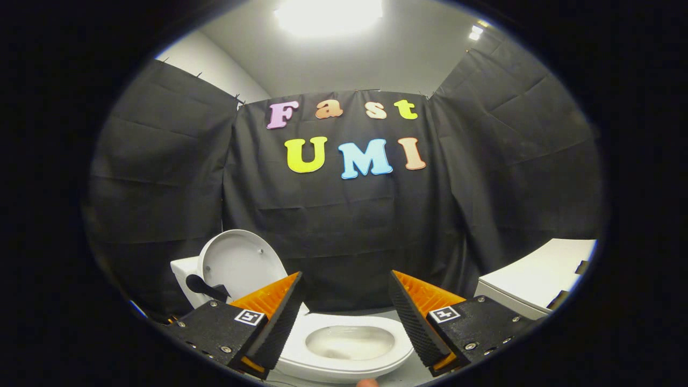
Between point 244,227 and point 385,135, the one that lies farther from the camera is point 385,135.
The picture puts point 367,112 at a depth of 1359 mm.
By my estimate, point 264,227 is 1062 mm from the camera.
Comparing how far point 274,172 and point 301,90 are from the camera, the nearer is point 274,172.
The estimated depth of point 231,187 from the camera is 1014 mm.
